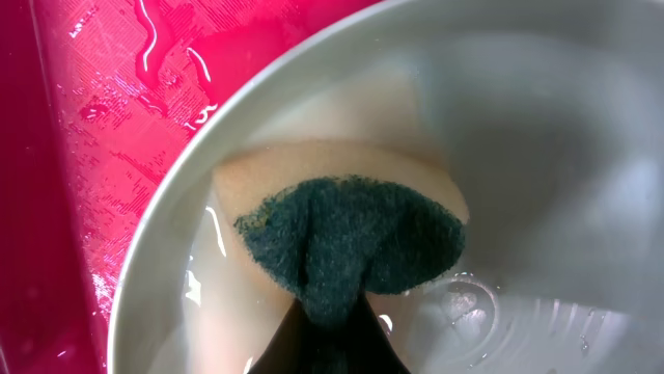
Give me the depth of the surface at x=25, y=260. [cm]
about 7.9 centimeters
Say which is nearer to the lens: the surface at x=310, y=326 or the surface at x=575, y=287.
the surface at x=310, y=326
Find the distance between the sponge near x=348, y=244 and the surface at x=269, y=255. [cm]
about 1.9 centimeters
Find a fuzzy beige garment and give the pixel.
not in frame
